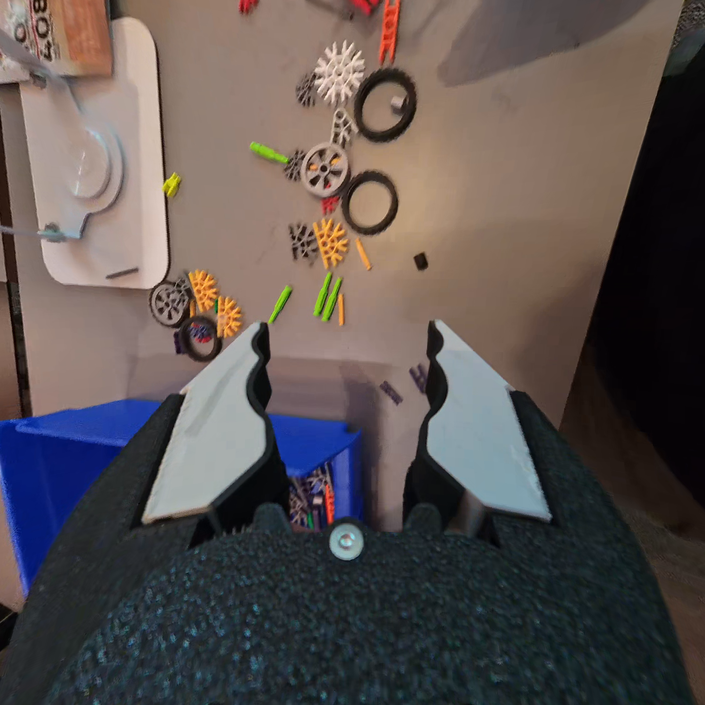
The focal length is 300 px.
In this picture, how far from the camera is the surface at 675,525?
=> about 33.7cm
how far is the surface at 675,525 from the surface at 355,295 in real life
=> about 44.9cm
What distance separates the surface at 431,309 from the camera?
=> about 23.3cm
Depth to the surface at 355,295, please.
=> about 24.7cm
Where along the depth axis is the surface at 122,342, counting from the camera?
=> about 32.2cm
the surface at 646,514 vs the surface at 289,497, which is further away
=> the surface at 646,514
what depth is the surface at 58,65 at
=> about 26.9cm
